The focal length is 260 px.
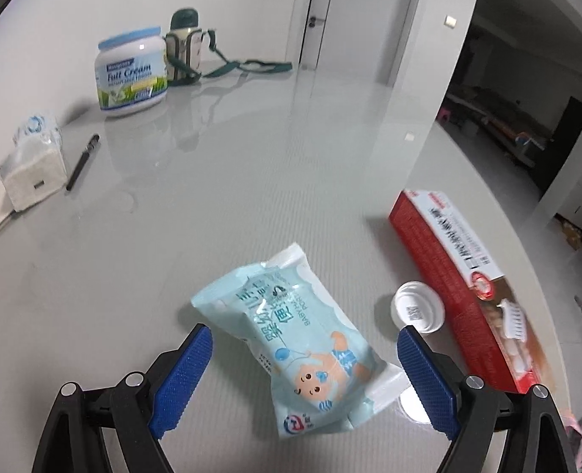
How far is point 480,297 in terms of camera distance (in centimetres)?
13.6

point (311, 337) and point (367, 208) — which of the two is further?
point (367, 208)

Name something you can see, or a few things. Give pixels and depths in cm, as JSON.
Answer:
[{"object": "untouched wipes pack", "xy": [293, 338], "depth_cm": 10.9}]

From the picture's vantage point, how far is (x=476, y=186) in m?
0.330

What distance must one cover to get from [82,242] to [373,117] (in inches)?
19.34

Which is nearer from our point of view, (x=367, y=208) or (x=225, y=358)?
(x=225, y=358)

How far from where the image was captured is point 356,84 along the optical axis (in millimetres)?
659

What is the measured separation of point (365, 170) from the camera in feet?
0.958

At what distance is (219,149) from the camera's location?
289mm

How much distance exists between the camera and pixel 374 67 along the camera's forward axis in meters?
1.817

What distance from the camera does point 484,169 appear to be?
2335mm

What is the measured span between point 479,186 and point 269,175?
1.084 feet

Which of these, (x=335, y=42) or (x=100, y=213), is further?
(x=335, y=42)

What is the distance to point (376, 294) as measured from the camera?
0.176m

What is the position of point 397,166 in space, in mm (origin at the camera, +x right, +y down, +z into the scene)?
(139, -95, 315)

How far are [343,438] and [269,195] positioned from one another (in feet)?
0.664

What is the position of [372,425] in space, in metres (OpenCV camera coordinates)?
(0.045, 0.106, 0.112)

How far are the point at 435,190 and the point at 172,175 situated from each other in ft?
1.014
